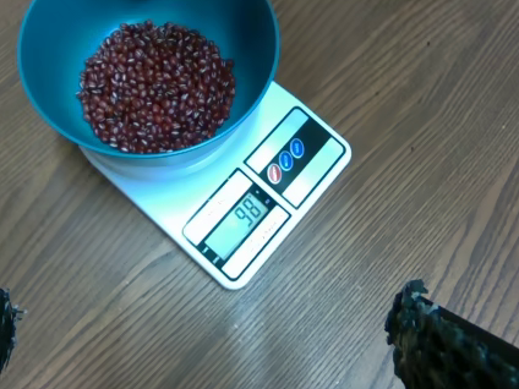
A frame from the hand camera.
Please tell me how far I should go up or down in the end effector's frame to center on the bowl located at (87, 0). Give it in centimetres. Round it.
6 centimeters up
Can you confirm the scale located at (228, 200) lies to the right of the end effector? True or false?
True
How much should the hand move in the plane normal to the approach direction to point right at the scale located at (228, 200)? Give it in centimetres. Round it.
2 centimeters right; 8 centimeters down
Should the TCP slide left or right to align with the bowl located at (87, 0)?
Left
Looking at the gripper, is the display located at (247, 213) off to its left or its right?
Right
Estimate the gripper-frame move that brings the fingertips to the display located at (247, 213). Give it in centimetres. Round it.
3 centimeters right; 9 centimeters down; 19 centimeters forward
